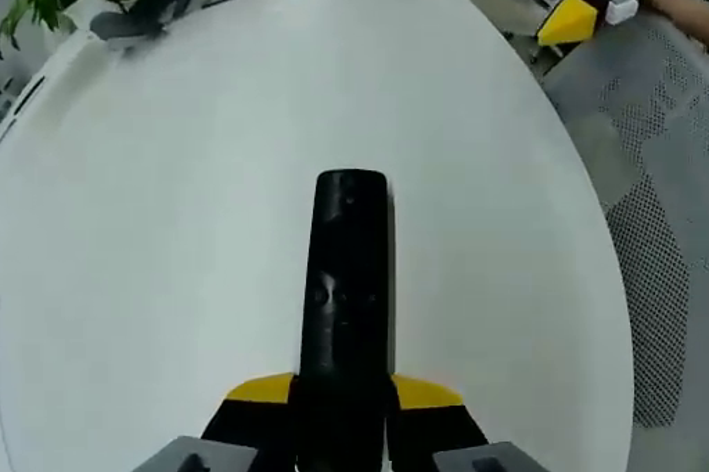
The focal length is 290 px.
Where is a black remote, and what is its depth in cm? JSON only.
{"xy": [348, 289], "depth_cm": 11.8}
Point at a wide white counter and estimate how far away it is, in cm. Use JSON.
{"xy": [139, 234], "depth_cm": 15.7}
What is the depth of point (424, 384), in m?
0.09
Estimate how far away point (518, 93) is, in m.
0.20
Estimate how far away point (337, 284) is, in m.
0.12
